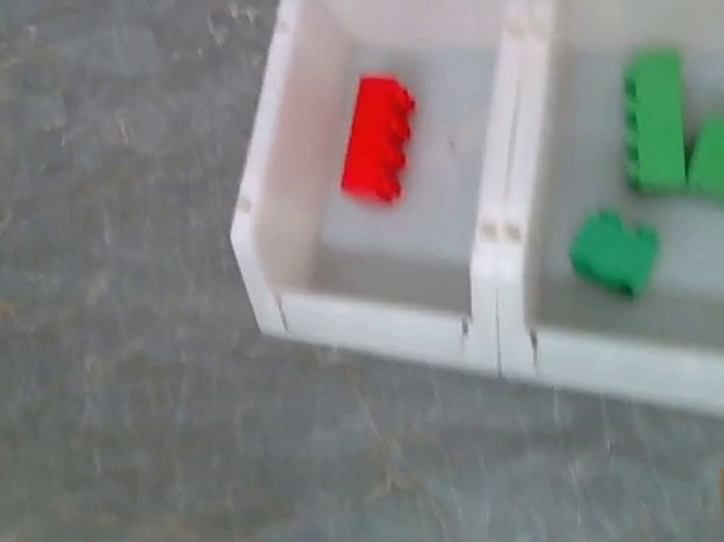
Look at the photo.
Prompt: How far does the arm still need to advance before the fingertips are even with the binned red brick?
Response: 275 mm

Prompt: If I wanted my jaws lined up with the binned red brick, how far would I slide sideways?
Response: Right 8 mm

